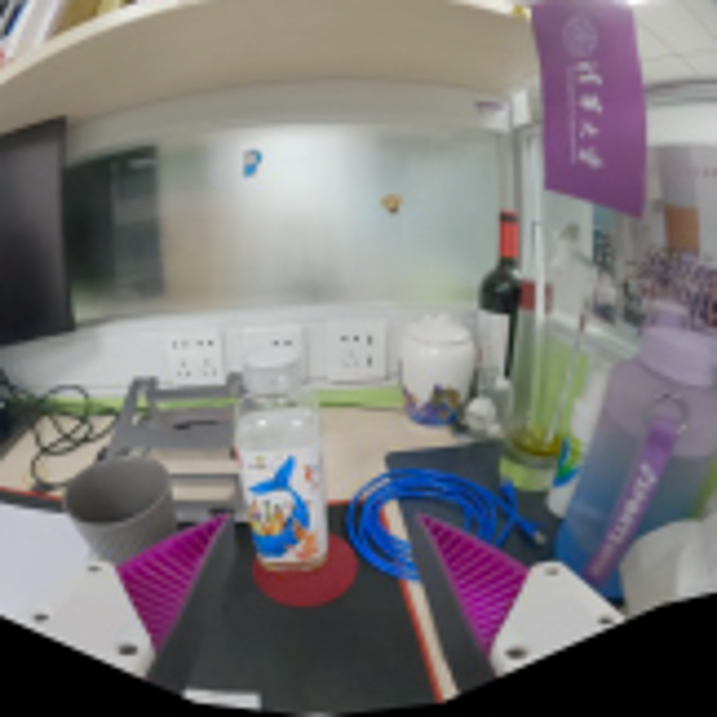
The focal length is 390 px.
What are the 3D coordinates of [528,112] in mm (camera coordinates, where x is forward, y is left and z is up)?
(451, -268, 369)

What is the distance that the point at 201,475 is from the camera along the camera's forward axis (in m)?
0.371

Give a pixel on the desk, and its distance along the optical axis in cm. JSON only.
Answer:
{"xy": [19, 466], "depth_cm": 35.9}

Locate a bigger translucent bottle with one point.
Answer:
(648, 440)

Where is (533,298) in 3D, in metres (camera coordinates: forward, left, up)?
(0.422, -0.209, 0.071)

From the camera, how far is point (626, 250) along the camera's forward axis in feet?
1.011

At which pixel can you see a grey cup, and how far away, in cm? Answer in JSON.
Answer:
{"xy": [121, 497], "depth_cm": 25.1}

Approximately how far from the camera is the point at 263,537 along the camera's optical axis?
25.4 centimetres

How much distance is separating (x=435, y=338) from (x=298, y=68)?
1.252ft

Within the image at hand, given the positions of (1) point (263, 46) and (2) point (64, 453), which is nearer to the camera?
(1) point (263, 46)

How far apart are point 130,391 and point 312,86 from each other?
477 millimetres

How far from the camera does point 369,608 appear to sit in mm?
249

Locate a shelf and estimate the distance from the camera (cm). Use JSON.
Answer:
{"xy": [245, 42], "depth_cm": 28.5}

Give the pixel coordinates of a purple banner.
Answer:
[590,86]

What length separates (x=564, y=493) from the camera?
1.057 feet

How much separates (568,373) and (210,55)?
518 millimetres

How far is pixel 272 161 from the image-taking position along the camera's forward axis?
0.475 m

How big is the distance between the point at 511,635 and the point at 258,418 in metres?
0.195

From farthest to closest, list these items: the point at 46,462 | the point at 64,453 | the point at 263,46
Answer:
1. the point at 64,453
2. the point at 46,462
3. the point at 263,46

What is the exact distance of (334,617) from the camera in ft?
0.787

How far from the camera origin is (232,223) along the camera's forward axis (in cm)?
49.7

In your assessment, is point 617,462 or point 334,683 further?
point 617,462

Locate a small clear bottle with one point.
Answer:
(285,506)
